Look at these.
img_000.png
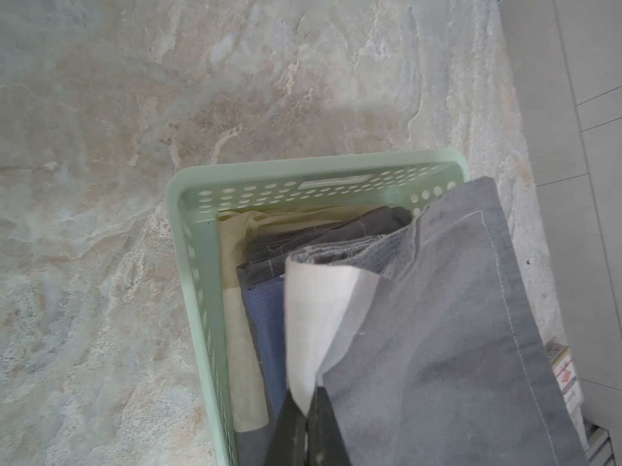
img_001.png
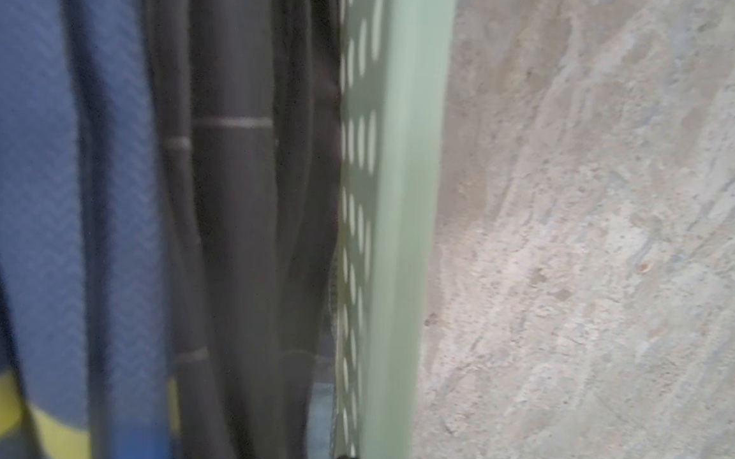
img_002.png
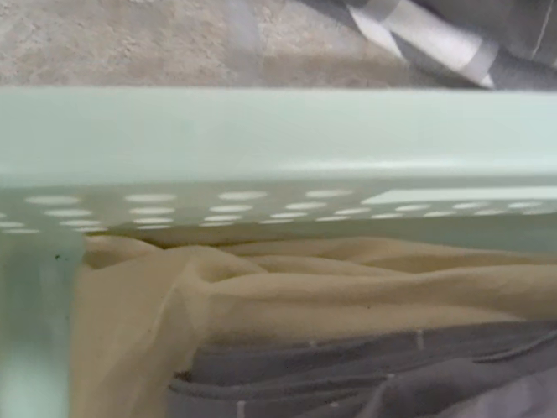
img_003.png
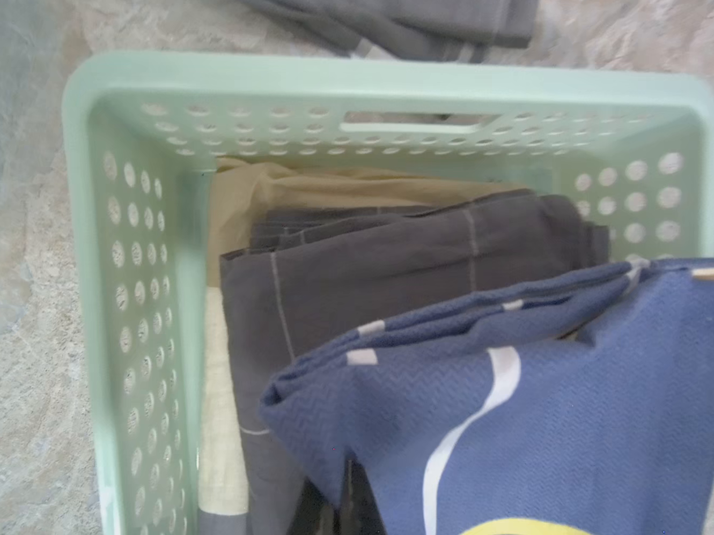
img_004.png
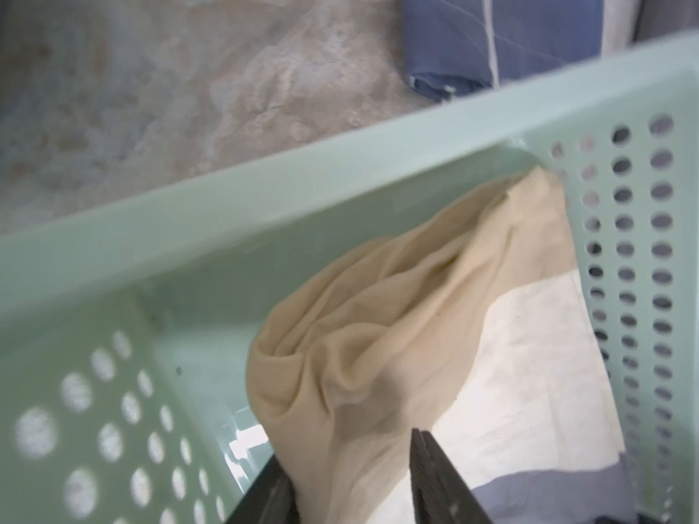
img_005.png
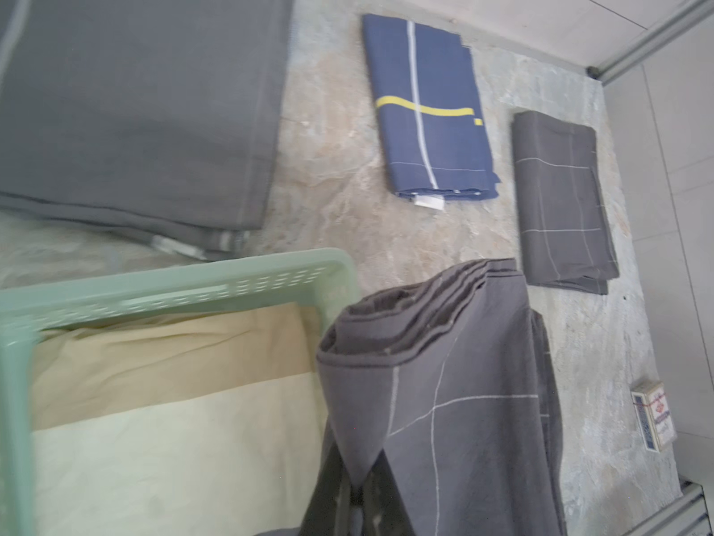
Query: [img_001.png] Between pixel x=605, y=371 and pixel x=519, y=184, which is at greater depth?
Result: Pixel x=605, y=371
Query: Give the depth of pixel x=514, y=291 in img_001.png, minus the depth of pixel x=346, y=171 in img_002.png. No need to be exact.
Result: 3 inches
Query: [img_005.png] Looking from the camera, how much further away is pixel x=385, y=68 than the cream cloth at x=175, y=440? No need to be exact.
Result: 5 inches
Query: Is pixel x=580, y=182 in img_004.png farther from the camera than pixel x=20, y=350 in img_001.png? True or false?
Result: True
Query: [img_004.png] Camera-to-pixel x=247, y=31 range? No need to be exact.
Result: 5 inches
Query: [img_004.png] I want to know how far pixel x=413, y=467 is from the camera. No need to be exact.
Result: 3 inches
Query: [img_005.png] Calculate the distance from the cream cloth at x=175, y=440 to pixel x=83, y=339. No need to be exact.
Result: 4 inches
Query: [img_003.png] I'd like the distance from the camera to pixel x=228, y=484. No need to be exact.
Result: 8 inches
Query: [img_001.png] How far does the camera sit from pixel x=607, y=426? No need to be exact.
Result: 7 inches
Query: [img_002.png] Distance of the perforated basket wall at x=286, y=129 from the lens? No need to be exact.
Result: 3 inches
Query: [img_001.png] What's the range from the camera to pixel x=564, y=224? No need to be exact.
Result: 6 inches
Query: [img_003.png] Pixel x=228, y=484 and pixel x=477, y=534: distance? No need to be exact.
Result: 5 inches
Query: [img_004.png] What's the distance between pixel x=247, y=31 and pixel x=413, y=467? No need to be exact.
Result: 6 inches
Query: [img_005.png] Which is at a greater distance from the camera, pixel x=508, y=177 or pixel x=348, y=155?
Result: Pixel x=508, y=177
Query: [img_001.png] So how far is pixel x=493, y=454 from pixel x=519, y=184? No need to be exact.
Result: 4 inches
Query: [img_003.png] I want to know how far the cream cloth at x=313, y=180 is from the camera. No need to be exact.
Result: 7 inches
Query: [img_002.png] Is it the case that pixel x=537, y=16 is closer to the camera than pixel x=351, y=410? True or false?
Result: False
